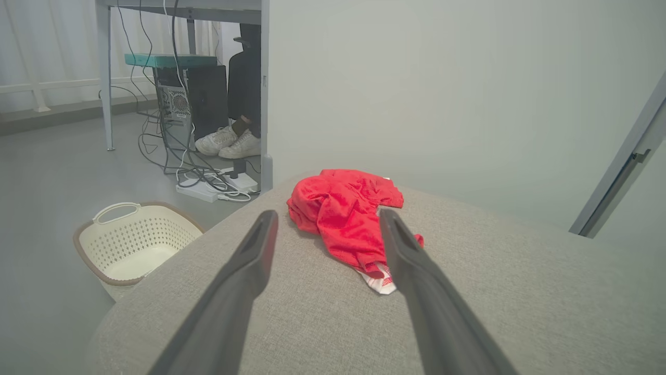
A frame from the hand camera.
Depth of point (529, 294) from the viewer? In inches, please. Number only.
10.7

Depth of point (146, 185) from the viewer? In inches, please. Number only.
45.9

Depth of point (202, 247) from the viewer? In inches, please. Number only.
12.5

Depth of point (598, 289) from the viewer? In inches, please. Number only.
11.4

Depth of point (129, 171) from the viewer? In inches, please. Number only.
49.5

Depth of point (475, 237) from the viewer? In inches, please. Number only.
14.3

